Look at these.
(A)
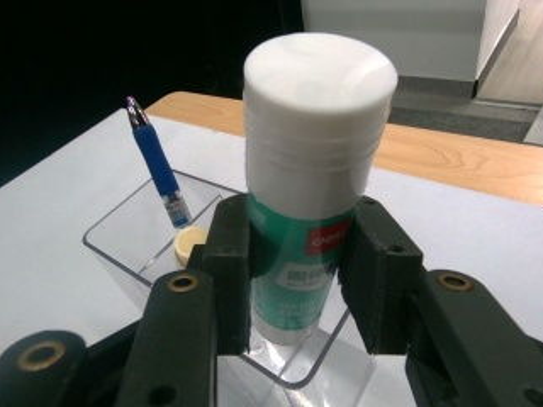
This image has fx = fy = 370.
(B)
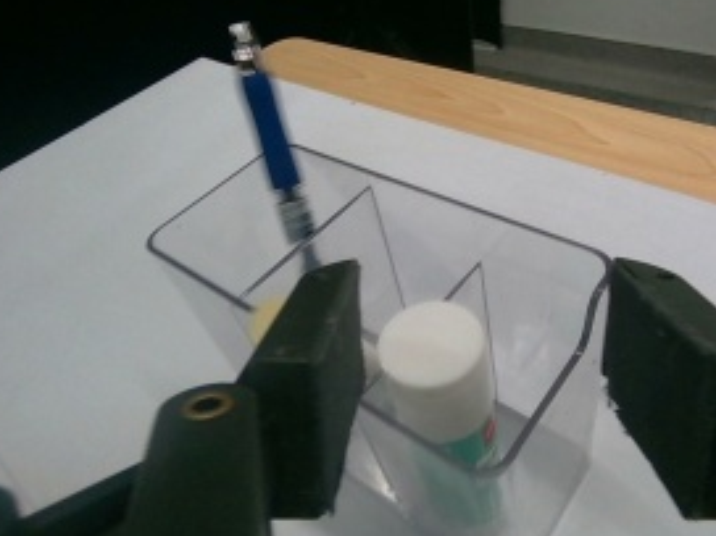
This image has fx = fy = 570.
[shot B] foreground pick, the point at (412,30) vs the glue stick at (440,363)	the glue stick at (440,363)
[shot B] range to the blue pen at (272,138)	20 centimetres
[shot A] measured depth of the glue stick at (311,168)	7 centimetres
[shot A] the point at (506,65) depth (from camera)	169 centimetres
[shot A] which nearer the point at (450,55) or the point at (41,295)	the point at (41,295)
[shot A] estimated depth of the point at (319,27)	175 centimetres
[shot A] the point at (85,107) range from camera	101 centimetres
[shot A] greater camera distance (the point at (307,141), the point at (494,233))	the point at (494,233)
